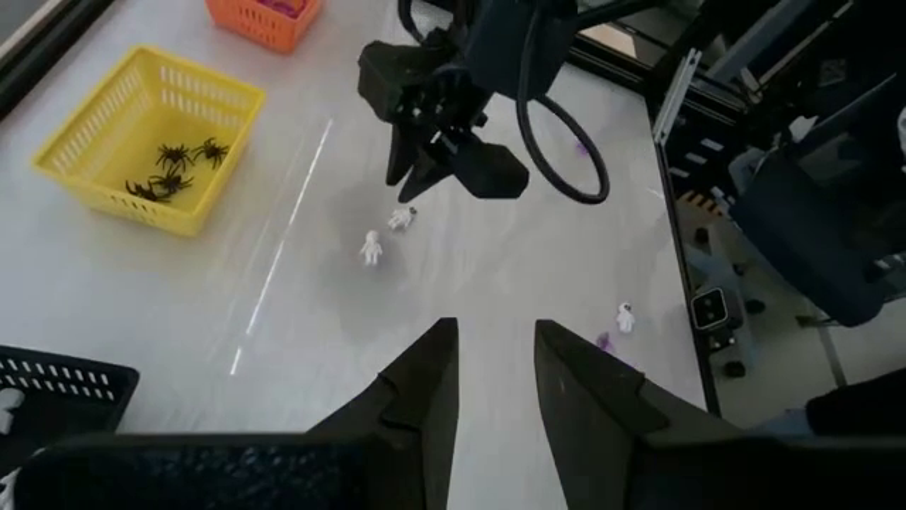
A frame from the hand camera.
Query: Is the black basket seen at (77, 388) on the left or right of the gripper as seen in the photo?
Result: Left
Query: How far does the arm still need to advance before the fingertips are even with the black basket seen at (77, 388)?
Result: 151mm
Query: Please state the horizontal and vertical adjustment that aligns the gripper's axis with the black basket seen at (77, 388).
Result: Left by 258mm and down by 124mm
